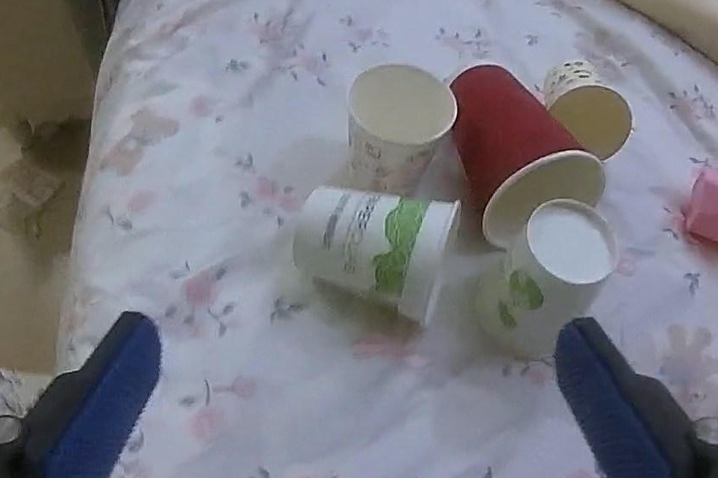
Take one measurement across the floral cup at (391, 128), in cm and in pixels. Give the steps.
Actual size: about 6.3 cm
Edges: (348, 125), (451, 133)
Size in the image = sqrt((451 - 348)^2 + (133 - 125)^2) = 103 px
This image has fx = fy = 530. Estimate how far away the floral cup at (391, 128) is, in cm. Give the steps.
Depth = focal length * actual size / size in the image = 530 * 6.3 / 103 = 32.4 cm
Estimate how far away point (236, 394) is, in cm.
25.9
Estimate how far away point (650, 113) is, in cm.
45.0
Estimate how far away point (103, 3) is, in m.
0.510
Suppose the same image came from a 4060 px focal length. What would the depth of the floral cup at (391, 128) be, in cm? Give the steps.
Depth = focal length * actual size / size in the image = 4060 * 6.3 / 103 = 248.3 cm
